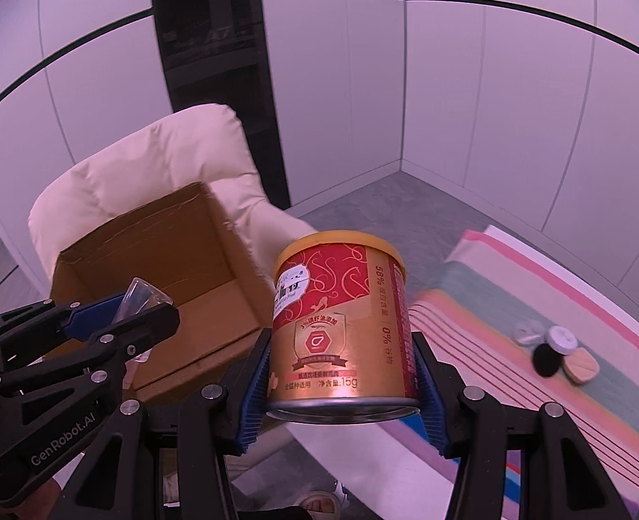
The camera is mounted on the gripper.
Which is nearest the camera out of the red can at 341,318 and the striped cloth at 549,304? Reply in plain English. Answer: The nearer to the camera, of the red can at 341,318 and the striped cloth at 549,304, is the red can.
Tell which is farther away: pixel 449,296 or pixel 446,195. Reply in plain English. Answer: Depth comparison of pixel 449,296 and pixel 446,195: the farther is pixel 446,195.
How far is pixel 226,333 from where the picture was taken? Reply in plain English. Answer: The camera depth at pixel 226,333 is 17.6 in.
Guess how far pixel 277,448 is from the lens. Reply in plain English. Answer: In this image, the depth of pixel 277,448 is roughly 13.7 in.
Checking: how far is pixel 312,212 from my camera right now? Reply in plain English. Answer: From where the picture was taken, pixel 312,212 is about 54.6 in away.
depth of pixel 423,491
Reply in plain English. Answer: The depth of pixel 423,491 is 9.0 in.
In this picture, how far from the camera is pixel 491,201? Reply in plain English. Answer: In this image, the depth of pixel 491,201 is roughly 46.9 in.
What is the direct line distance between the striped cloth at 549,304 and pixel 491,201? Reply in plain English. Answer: Straight-line distance, the striped cloth at 549,304 to pixel 491,201: 39.2 in.
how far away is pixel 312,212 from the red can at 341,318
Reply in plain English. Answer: Pixel 312,212 lies at a distance from the red can at 341,318 of about 52.2 in.
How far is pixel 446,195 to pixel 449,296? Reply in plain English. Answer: In the real scene, pixel 446,195 and pixel 449,296 are separated by 45.2 in, point to point.
